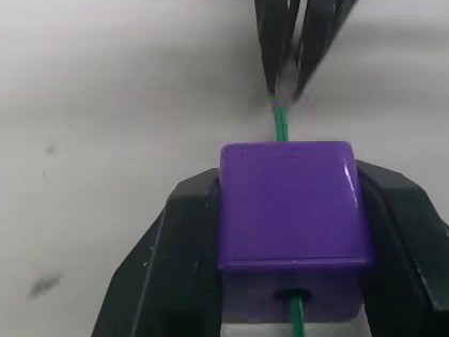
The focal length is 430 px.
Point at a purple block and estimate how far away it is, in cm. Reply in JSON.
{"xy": [294, 232], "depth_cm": 7.6}
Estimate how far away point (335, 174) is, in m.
0.09
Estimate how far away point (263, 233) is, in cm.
7.7
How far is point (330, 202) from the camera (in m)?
0.08
